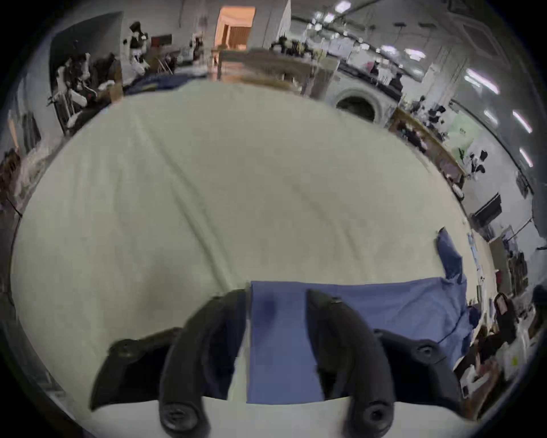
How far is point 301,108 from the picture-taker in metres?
0.47

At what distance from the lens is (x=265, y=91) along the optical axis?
527 mm

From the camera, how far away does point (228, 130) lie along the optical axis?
29.1 cm

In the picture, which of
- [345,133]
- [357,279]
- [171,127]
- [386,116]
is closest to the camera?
[357,279]

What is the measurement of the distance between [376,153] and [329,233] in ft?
1.30

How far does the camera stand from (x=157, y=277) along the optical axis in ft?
0.44

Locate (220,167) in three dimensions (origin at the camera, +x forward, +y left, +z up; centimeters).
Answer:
(23.1, 8.0, 7.9)

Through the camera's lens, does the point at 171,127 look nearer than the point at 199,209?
No

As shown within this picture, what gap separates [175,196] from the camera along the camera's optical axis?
18.7cm

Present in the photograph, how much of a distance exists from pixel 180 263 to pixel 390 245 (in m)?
0.31

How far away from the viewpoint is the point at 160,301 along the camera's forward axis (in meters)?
0.12

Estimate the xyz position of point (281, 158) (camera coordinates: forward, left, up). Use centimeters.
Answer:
(27.6, -1.3, 10.8)

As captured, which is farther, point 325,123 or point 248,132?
point 325,123

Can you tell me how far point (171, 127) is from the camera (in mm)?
265

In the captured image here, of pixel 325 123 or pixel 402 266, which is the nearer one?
pixel 402 266

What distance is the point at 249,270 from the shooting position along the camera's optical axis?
16.5 cm

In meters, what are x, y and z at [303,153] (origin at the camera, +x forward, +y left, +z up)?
(0.302, -0.059, 0.131)

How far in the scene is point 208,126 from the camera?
28.7 centimetres

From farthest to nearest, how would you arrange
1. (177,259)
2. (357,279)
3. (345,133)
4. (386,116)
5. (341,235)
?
1. (386,116)
2. (345,133)
3. (341,235)
4. (357,279)
5. (177,259)

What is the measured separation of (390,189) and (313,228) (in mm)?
272

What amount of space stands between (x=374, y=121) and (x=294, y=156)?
4.153 ft

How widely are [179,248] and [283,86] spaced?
157.3 cm

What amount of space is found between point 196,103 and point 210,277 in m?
0.46
